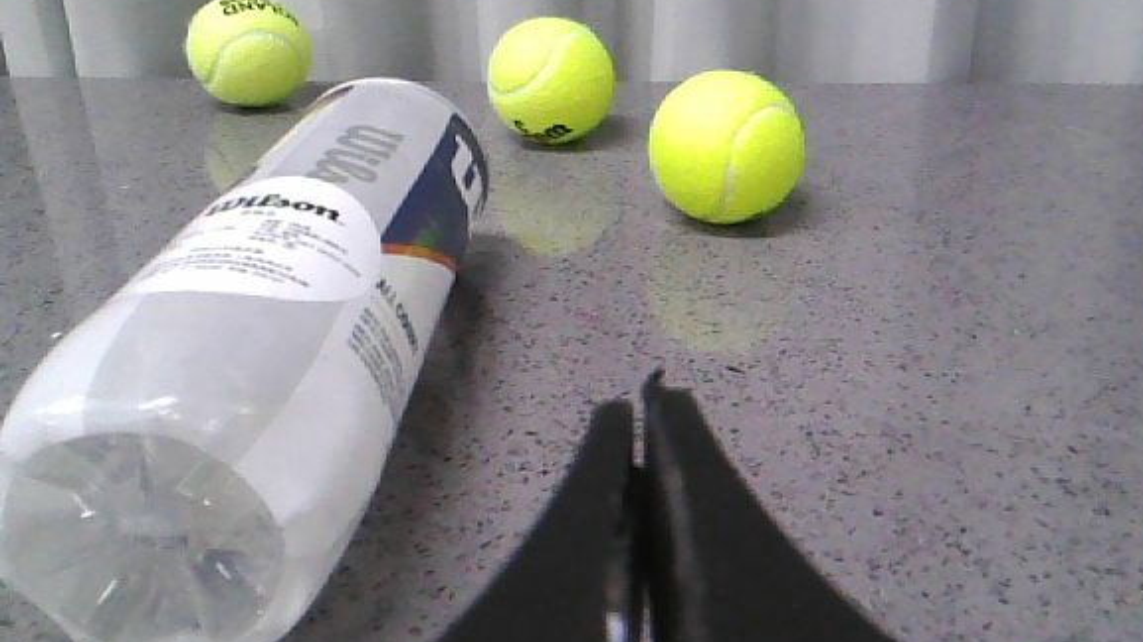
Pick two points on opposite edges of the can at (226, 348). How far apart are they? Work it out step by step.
Real span ≈ 7.0 cm
Edges: (128, 282), (386, 455)
Span in the image = √((386 − 128)² + (455 − 282)²) = 311 px
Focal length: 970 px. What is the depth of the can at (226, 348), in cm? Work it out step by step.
Distance from the camera = focal length × real span / span in the image = 970 × 7.0 / 311 = 21.8 cm
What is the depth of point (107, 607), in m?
0.20
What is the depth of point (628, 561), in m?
0.08
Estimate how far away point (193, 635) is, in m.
0.20
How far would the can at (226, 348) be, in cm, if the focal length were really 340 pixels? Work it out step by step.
Distance from the camera = focal length × real span / span in the image = 340 × 7.0 / 311 = 7.7 cm
